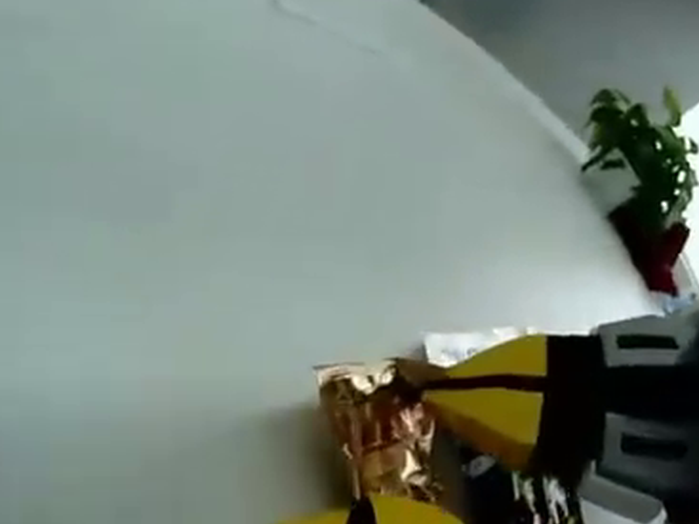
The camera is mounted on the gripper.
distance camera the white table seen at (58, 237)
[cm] 10.9
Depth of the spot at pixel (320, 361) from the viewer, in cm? 14.7
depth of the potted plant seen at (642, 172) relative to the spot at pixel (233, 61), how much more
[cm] 51.3
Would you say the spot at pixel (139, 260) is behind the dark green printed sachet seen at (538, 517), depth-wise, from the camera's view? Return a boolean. false
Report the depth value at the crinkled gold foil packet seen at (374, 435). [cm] 12.5
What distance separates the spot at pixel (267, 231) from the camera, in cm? 16.6
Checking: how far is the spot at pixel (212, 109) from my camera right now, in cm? 18.9
